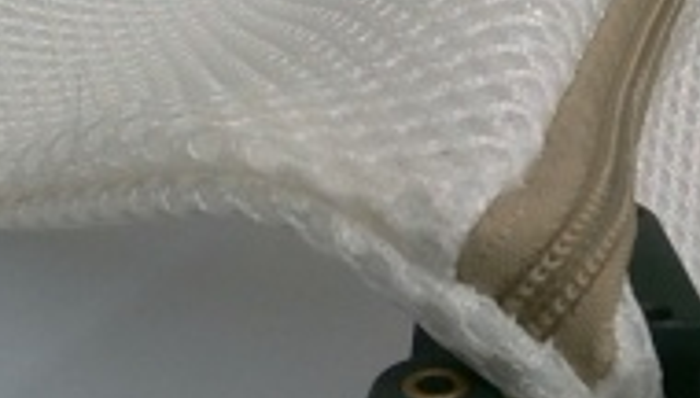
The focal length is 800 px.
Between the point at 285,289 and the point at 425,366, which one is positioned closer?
the point at 425,366

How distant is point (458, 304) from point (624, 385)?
1.7 centimetres

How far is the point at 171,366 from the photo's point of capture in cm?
13.7

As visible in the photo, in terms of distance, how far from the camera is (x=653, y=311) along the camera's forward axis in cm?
7.7

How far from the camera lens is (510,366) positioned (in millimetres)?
70

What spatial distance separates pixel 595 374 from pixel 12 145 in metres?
0.077

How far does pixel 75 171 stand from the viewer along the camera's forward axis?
97mm

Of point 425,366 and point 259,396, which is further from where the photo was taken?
point 259,396

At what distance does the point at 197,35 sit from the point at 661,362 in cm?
9.3

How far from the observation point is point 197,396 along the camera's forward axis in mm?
135

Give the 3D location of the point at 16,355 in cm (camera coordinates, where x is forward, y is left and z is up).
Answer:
(13.3, 5.1, -2.5)

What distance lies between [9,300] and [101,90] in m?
0.041

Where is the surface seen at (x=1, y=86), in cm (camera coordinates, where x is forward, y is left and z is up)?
(12.5, 5.0, 1.6)

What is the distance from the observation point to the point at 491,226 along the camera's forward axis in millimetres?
73

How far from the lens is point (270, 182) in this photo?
82 mm

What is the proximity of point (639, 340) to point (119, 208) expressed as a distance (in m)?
0.059

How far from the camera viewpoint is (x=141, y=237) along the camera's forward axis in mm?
150

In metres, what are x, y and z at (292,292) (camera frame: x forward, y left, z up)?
(0.142, 0.009, -0.016)

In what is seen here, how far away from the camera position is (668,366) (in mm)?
72
